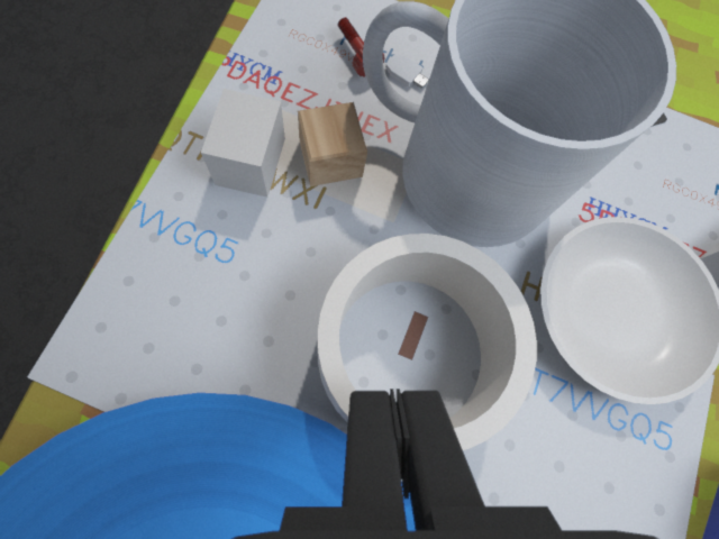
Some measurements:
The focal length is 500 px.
Depth-wise, which is further back, the plug at (406, 71) or the cube at (331, 143)? Answer in a sentence. -> I'd go with the plug.
Depth-wise, which is further back, the block at (244, 143) or the bolt at (354, 44)? Answer in a sentence. -> I'd go with the bolt.
Depth-wise, which is further back, the bowl at (631, 310) or the spot at (53, 195)? Answer in a sentence. -> I'd go with the spot at (53, 195).
Depth-wise, which is further back, the spot at (187, 490) or the spot at (267, 289)? Answer in a sentence. -> I'd go with the spot at (267, 289).
Going by depth from the camera, is the spot at (211, 325) the nearer one relative to the spot at (43, 262)? (Y/N) -> Y.
Measure how far the bowl at (631, 310) and the bolt at (354, 44) are from each other. In mm, please. Tell me briefly. -> Straight line: 218 millimeters.
